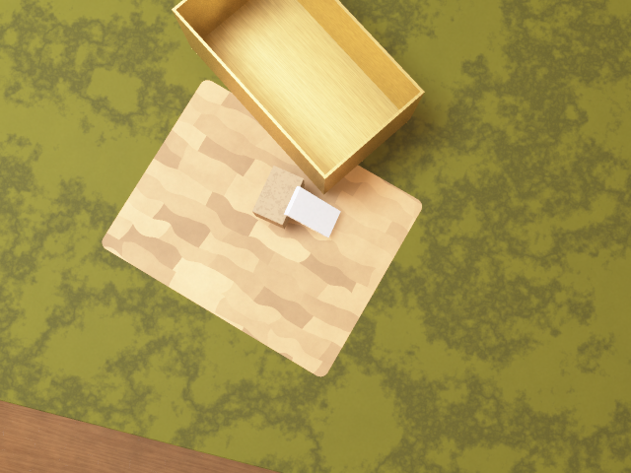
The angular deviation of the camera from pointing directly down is 6 deg.
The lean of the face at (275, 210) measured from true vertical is 90 deg.
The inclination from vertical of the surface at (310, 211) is 51 deg.
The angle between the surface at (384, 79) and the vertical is 0 deg.
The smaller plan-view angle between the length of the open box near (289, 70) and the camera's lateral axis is 48 deg.
